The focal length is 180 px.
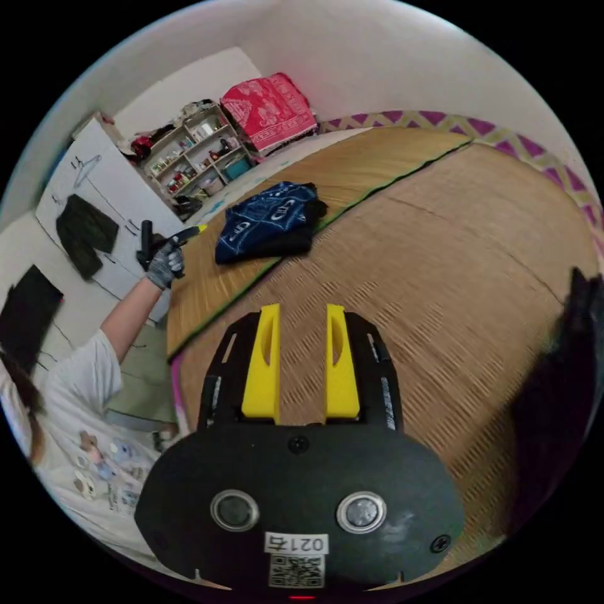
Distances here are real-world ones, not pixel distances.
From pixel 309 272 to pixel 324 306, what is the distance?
0.10 metres

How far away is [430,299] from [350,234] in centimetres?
23.8

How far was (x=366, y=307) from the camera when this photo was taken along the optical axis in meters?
0.29

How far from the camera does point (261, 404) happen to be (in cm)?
6.2

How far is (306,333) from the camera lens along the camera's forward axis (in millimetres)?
310

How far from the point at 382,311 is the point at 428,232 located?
0.743 ft

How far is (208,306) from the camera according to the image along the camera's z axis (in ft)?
1.51

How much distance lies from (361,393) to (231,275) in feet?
1.66

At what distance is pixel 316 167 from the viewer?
2.603ft

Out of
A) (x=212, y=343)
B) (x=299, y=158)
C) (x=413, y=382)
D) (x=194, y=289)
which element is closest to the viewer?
(x=413, y=382)

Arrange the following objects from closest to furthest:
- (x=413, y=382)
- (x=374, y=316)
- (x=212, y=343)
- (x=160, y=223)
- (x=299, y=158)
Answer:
(x=413, y=382)
(x=374, y=316)
(x=212, y=343)
(x=299, y=158)
(x=160, y=223)

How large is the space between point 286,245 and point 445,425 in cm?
45.2

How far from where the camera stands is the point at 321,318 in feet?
1.03

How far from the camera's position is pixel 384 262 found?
12.73 inches

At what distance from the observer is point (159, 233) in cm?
169.8

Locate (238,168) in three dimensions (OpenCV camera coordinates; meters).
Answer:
(-0.972, -2.041, 2.075)

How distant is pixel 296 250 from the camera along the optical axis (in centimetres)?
41.6

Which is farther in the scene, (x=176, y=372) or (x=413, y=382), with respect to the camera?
(x=176, y=372)

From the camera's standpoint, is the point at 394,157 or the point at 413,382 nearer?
the point at 413,382

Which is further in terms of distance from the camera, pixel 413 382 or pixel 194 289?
pixel 194 289

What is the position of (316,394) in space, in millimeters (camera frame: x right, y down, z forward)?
(19, 132, 246)

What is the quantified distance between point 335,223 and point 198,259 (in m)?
0.62

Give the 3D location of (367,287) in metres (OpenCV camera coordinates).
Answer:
(0.116, -0.034, 0.312)
